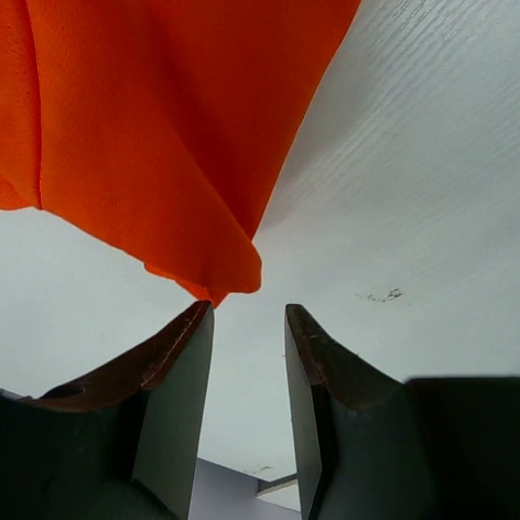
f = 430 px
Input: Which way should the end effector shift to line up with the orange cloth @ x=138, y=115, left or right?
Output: left
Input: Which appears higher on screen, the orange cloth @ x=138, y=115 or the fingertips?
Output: the orange cloth @ x=138, y=115
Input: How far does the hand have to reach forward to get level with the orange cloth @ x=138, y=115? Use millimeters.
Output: 37
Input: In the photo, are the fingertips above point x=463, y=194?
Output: no
